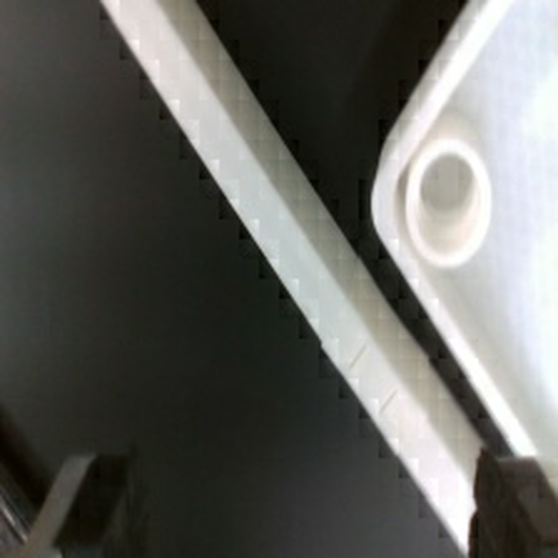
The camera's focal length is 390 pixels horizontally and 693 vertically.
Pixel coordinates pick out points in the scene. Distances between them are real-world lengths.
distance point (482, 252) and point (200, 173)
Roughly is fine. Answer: 15 cm
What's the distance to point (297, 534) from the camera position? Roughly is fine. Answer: 28 cm
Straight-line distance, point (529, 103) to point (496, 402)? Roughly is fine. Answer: 8 cm
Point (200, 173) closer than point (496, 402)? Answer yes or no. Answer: no
